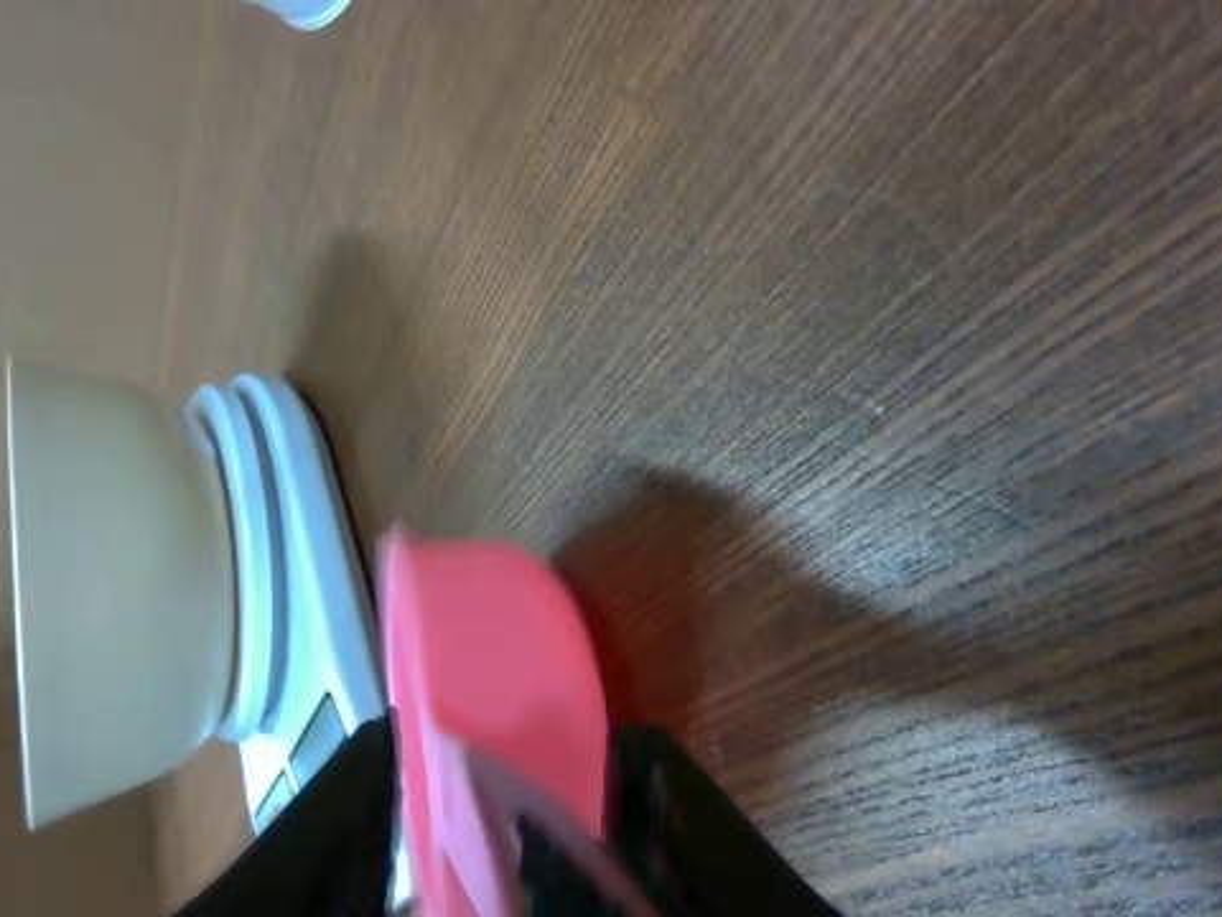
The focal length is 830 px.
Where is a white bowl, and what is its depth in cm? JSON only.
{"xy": [126, 587], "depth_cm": 24.8}
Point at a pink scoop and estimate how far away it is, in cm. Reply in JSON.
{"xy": [492, 620], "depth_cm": 14.1}
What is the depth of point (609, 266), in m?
0.162
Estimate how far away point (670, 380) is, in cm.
14.8
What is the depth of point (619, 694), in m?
0.164
